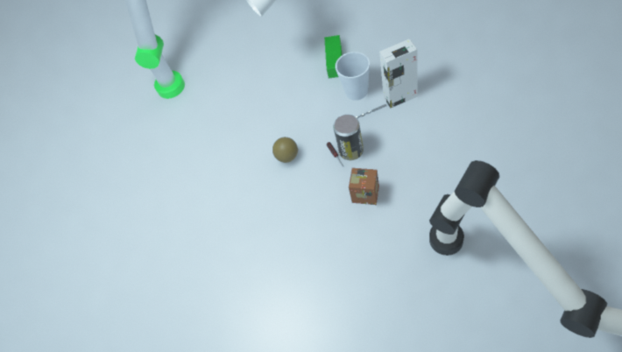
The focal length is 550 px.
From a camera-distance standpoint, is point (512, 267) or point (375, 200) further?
point (375, 200)

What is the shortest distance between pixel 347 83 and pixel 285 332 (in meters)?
0.662

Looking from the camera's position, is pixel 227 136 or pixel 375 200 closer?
pixel 375 200

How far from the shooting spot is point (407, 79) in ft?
4.680

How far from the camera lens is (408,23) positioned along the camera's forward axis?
1.650m

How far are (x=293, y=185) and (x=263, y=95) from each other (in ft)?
1.084

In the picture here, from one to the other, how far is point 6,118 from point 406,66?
127.7cm

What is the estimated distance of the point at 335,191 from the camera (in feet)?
4.586

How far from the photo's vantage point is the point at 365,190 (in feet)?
4.267

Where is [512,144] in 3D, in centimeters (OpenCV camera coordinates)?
(50.5, -8.0, 138.1)

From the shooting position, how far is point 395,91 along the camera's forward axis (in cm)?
144.8

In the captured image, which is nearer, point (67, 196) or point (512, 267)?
point (512, 267)

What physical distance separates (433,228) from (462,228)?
65mm

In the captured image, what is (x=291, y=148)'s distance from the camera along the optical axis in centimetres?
141.8

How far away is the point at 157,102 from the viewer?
166.3 cm

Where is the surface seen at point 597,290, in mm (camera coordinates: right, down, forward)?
(607, 242, 1168)

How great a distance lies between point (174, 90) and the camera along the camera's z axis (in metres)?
1.637

